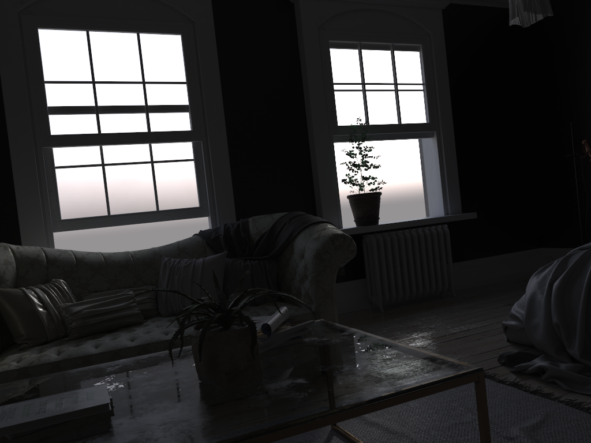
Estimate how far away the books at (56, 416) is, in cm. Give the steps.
Edge pixels: (0, 424), (112, 399)
True size ≈ 35.3 cm
Size in pixels = √((112 − 0)² + (424 − 399)²) = 115 px
Focal length ≈ 510 px
Distance from the camera = focal length × true size / size in pixels = 510 × 35.3 / 115 = 156.5 cm
